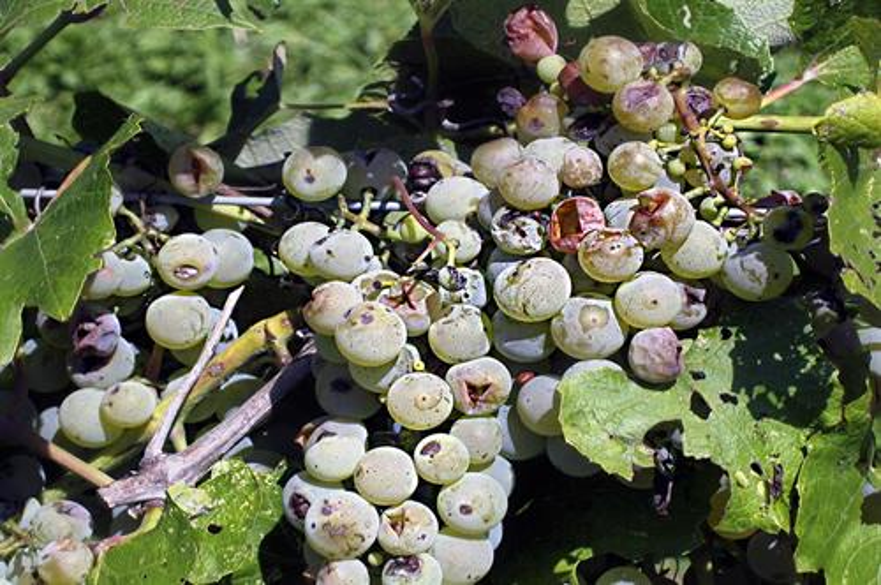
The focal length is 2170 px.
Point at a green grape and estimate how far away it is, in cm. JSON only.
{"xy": [758, 272], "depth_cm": 44.8}
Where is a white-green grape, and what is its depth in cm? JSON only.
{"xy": [589, 328], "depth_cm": 44.4}
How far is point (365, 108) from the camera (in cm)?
55.1
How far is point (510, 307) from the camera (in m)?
0.448
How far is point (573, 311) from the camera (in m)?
0.445
